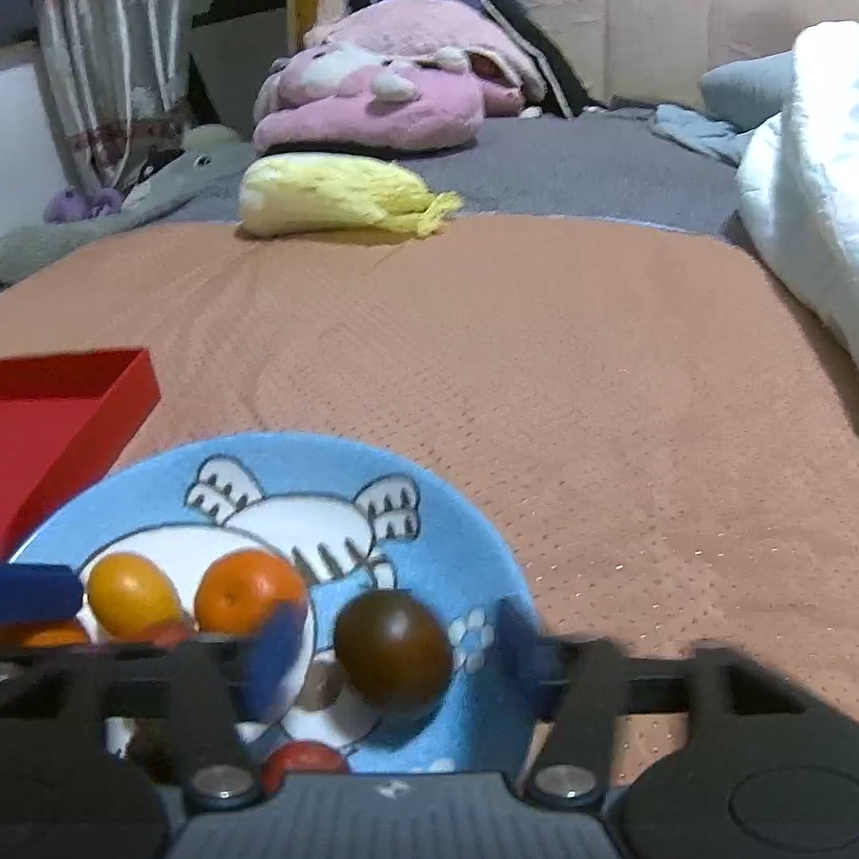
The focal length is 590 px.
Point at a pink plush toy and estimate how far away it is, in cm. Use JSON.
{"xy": [377, 88], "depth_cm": 69.5}
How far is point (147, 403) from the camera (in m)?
0.304
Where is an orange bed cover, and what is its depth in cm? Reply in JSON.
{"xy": [544, 378], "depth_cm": 29.8}
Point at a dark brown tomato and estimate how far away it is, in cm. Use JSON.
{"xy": [392, 652], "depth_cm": 13.7}
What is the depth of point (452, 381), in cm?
30.1
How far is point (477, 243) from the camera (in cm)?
44.7
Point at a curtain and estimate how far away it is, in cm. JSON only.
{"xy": [110, 79], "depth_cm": 117.2}
